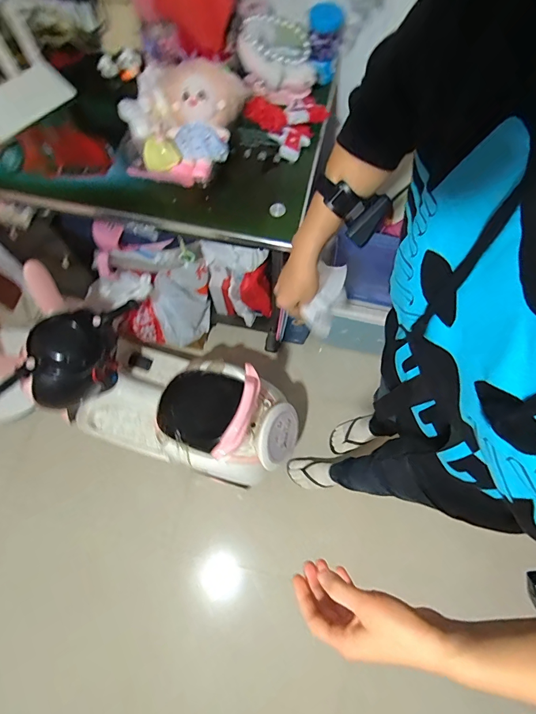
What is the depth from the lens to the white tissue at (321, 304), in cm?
67.2
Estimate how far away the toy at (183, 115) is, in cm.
76.3
